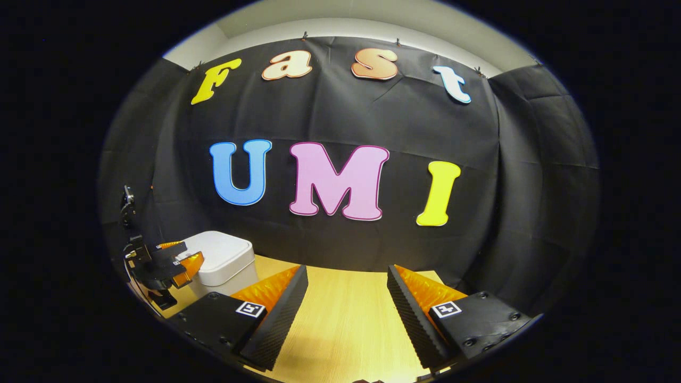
Please report the distance between the lens and the light wooden table at (x=346, y=324).
a: 81cm
b: 390cm
c: 37cm
d: 178cm
Answer: c: 37cm
is the camera less than 20cm away from the bin at (x=223, y=258)
a: Yes
b: No
Answer: b: No
Measure the straight-line distance from the bin at (x=223, y=258) to the light wooden table at (x=346, y=324).
a: 41cm
b: 21cm
Answer: a: 41cm
